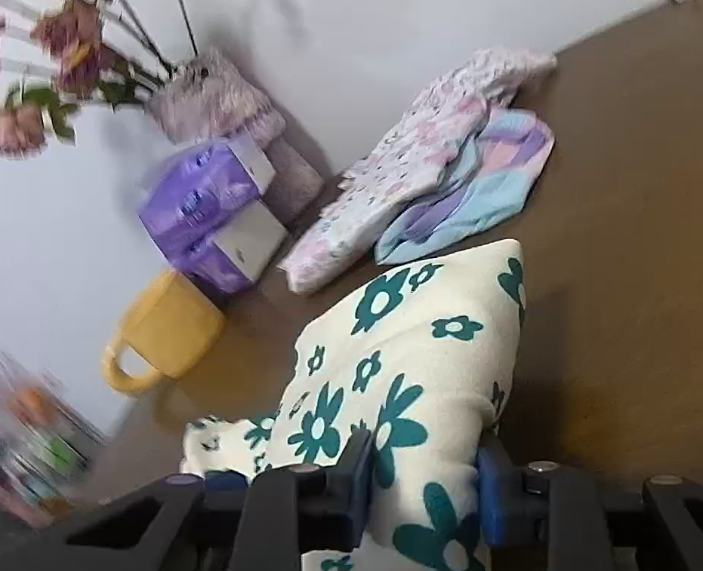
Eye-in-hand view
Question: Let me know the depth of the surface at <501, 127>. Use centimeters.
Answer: 42.5cm.

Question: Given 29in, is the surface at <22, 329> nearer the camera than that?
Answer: No.

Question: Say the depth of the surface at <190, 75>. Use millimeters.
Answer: 630mm.

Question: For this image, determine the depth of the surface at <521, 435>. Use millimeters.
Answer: 211mm.

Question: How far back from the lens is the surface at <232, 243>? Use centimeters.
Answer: 60.8cm.

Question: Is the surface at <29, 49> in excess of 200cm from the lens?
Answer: No.

